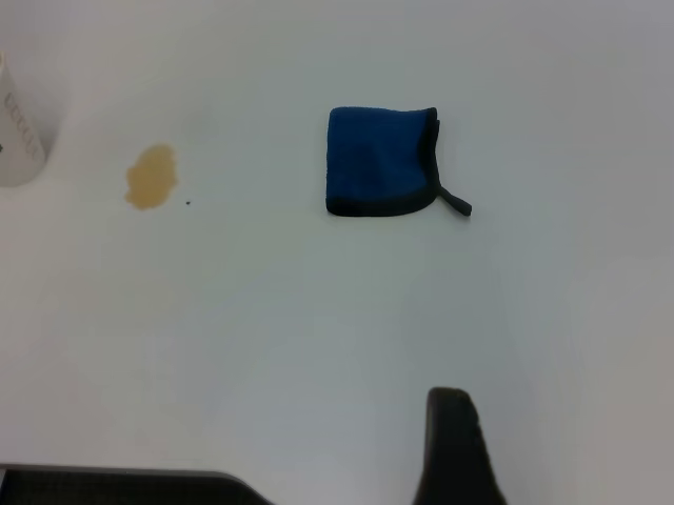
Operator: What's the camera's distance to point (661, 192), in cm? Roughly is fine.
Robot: Somewhere near 58 cm.
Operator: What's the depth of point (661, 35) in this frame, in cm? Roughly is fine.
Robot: The camera is 69 cm from point (661, 35).
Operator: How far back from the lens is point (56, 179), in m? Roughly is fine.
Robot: Point (56, 179) sits about 0.62 m away.
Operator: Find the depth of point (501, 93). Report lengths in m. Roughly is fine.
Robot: Somewhere near 0.65 m.
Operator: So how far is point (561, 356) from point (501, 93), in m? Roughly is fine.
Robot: I get 0.29 m.
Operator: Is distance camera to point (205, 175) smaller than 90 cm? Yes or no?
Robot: Yes.
